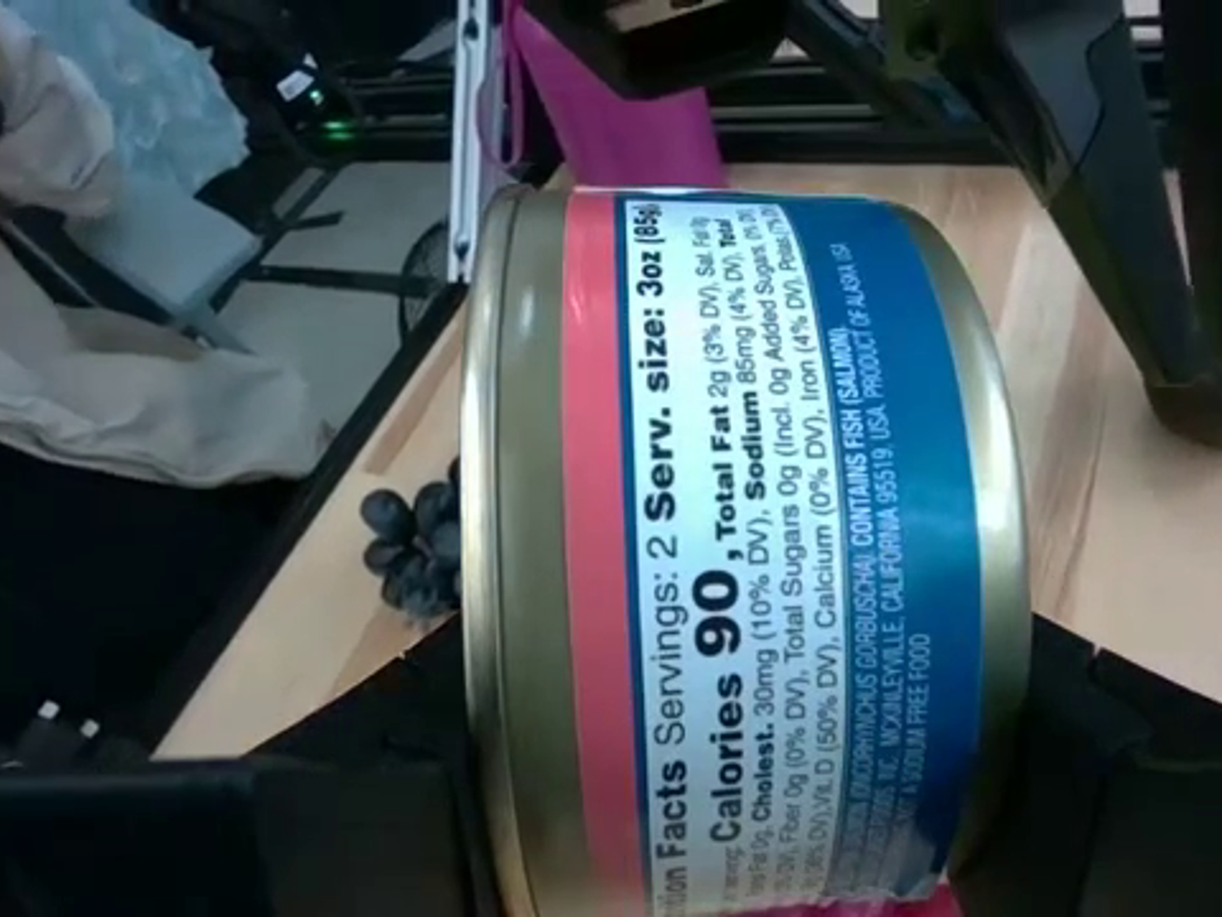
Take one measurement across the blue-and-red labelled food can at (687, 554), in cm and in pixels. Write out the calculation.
Actual size ~ 4.3 cm
Edge pixels: (467, 554), (1024, 554)
Size in the image = 1024 - 467 = 557 px
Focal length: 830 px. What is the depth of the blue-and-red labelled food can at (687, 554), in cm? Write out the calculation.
Depth = focal length * actual size / size in the image = 830 * 4.3 / 557 = 6.4 cm
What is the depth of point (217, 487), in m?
0.72
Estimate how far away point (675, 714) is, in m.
0.06
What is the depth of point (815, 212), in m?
0.08
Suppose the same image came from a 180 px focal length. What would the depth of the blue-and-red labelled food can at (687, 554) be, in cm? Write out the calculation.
Depth = focal length * actual size / size in the image = 180 * 4.3 / 557 = 1.4 cm
